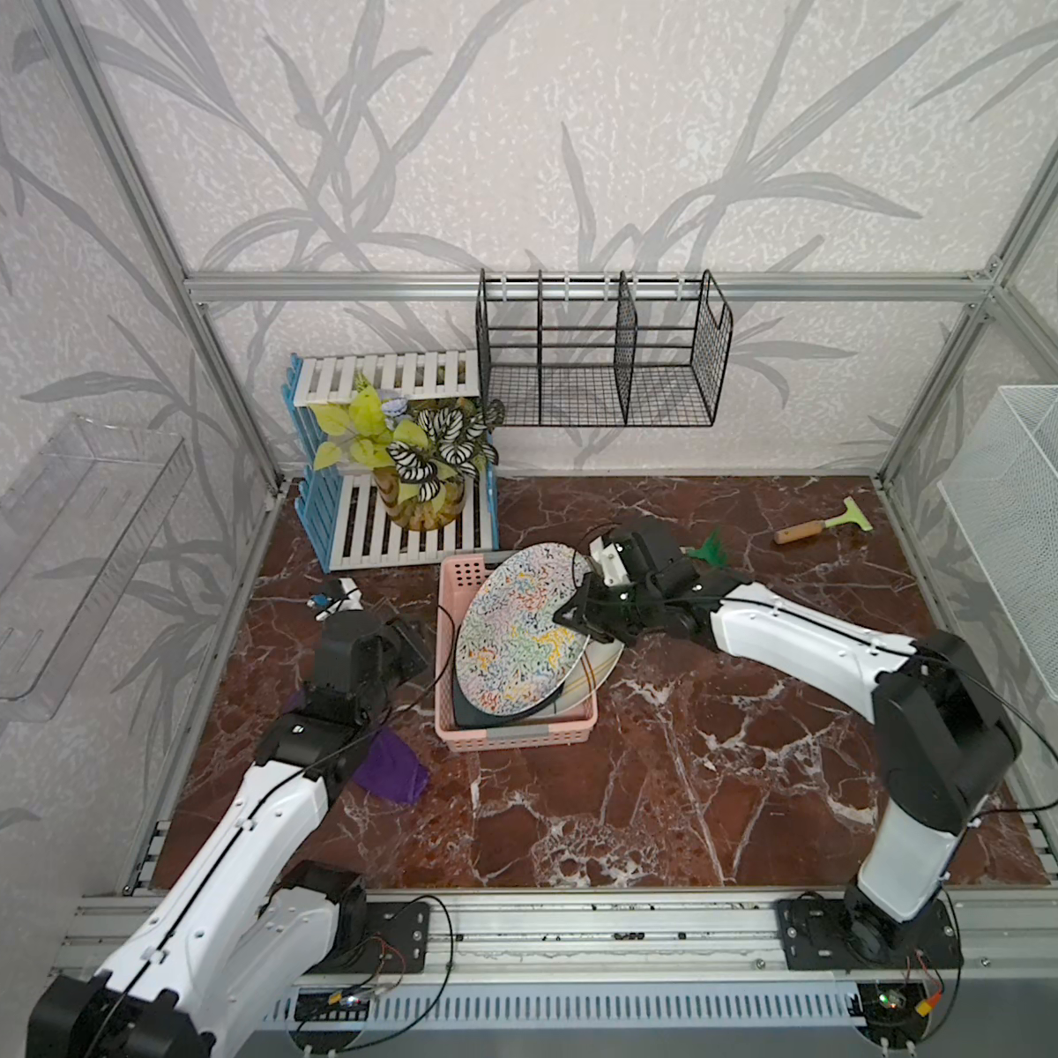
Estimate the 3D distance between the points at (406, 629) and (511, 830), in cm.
31.2
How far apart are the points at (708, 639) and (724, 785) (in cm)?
32.4
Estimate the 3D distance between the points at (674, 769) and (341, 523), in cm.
68.5
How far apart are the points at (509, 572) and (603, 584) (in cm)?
22.1
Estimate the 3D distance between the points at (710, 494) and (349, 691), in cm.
80.4
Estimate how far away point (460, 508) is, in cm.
115.1
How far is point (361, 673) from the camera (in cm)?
62.2
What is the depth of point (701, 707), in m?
0.937
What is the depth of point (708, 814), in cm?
84.4
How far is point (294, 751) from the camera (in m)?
0.562
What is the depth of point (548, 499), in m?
1.198
